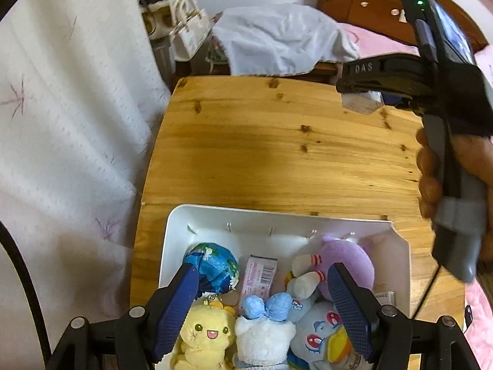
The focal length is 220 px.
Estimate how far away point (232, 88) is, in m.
0.39
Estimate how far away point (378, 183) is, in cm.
33.3
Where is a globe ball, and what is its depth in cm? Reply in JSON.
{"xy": [213, 268], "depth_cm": 26.4}
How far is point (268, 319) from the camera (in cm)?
23.4
